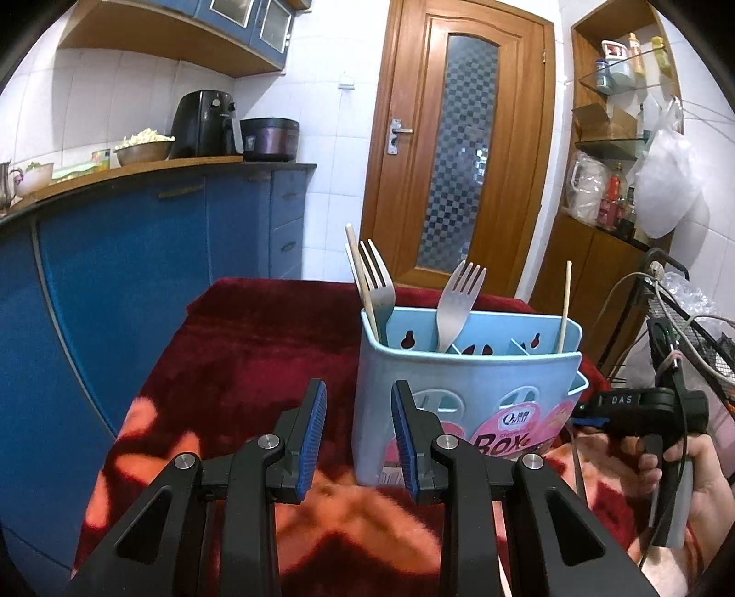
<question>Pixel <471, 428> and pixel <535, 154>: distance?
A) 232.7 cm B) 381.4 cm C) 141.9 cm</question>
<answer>C</answer>
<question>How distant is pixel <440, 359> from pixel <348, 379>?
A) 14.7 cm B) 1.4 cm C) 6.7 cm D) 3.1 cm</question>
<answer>A</answer>
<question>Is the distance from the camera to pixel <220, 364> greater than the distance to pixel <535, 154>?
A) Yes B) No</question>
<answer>B</answer>
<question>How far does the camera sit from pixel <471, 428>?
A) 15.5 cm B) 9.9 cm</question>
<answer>A</answer>
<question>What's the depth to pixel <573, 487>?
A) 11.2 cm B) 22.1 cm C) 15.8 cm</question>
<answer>C</answer>
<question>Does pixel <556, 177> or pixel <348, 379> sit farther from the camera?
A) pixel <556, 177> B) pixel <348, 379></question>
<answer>A</answer>
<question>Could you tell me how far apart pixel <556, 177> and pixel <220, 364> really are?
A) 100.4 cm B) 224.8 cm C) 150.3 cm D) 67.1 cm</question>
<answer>C</answer>
